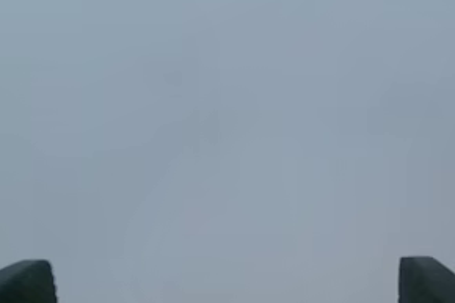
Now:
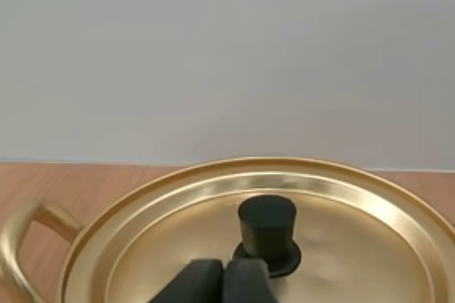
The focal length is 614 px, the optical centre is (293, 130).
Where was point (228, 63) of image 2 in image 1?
out of view
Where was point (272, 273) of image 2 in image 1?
out of view
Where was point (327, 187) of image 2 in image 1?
out of view
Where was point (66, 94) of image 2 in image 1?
out of view
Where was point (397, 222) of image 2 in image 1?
out of view
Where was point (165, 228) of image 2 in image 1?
out of view
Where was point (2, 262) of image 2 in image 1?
out of view
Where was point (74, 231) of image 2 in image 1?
out of view
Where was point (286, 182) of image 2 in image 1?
out of view
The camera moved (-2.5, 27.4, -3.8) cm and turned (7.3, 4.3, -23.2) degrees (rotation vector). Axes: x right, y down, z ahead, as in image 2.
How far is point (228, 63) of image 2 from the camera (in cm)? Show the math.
In image 1: out of view, so can't triangulate
Depth ≈ 40.9 cm
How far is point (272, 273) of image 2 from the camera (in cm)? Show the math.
In image 1: out of view, so can't triangulate
Depth ≈ 23.6 cm
